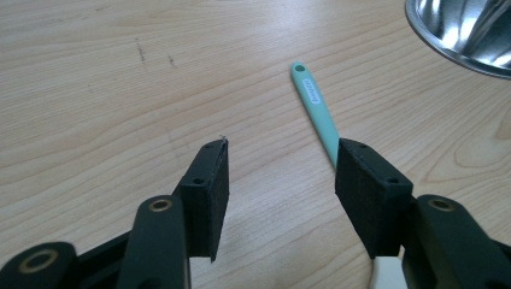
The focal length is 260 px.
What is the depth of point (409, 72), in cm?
21.4
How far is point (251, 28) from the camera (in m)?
0.235
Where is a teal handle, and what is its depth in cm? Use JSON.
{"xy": [307, 88], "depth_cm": 19.2}
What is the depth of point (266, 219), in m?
0.152
